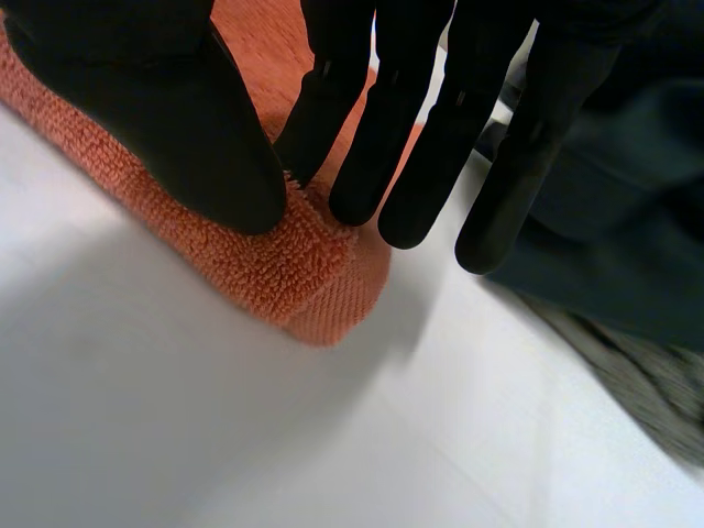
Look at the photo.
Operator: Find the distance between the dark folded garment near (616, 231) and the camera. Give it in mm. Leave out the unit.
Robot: 174
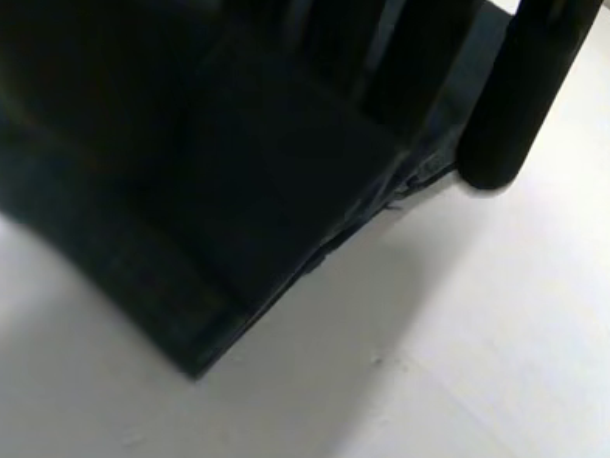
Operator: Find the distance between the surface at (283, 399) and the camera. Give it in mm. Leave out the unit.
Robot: 138
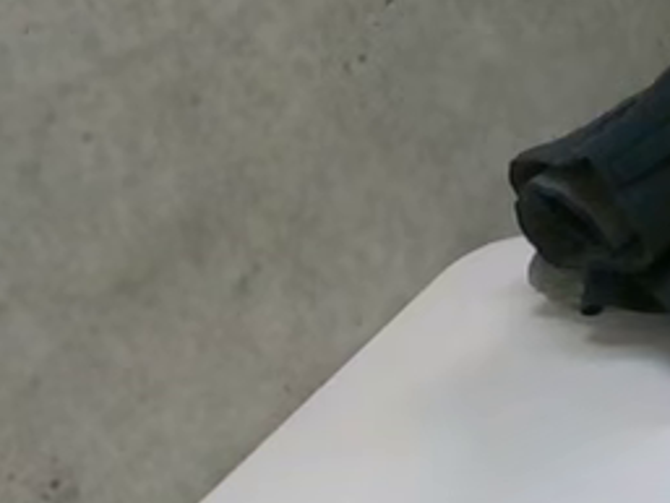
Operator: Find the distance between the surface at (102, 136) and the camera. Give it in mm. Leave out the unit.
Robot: 760
